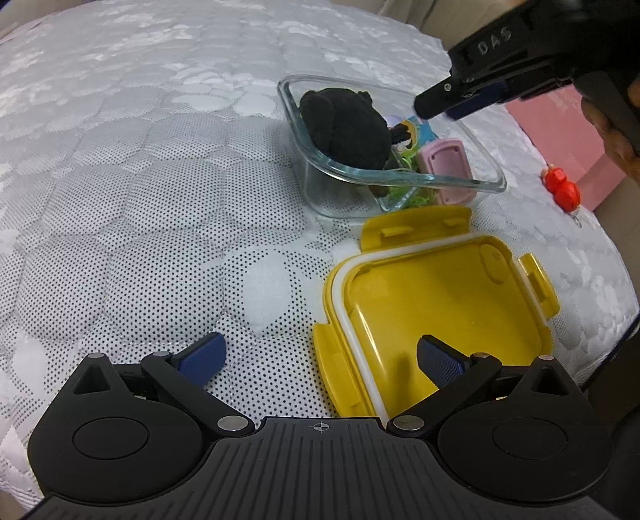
- farther from camera: pixel x=233, y=144 than pixel x=277, y=117? Answer yes or no.
= No
- Distance of pixel x=252, y=355 from the lens in centimeters? Just the number.
= 15.1
- Please tell me the depth of pixel x=489, y=207 as seen from the camera. Measure in centimeters. Just the number.
= 28.9
- What's the z-distance of pixel x=289, y=447 from the camera in centimeters? Just the number.
= 5.1
- Estimate how far from the lens pixel x=405, y=180 is. Measure in centimeters. Just the number.
= 18.4
- How far does pixel x=491, y=131 lie from the point of view of this shot in centimeters? Just the number.
= 44.3
- distance from pixel x=233, y=144 to pixel x=277, y=117 in centimeters? Just the number.
= 6.5
